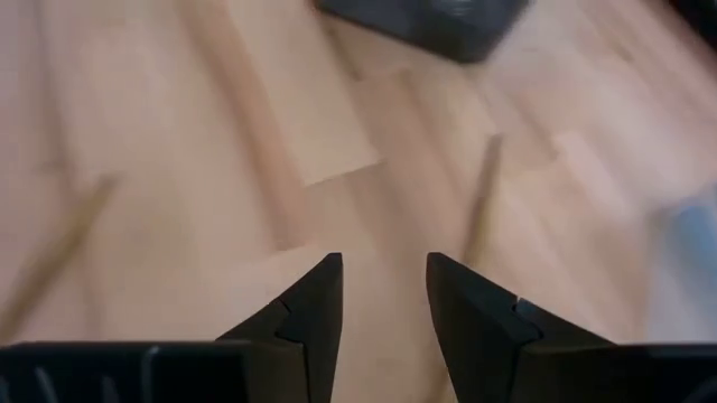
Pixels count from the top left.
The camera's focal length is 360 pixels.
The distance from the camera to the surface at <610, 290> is 17.1cm.
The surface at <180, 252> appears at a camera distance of 15.4cm.
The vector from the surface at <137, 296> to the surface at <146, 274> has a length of 0.9cm.
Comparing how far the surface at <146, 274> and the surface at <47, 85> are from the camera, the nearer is the surface at <146, 274>.
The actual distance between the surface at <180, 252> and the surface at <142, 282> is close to 1.8cm.
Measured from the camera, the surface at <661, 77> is 23.2cm away.
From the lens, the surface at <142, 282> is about 14.8cm away.
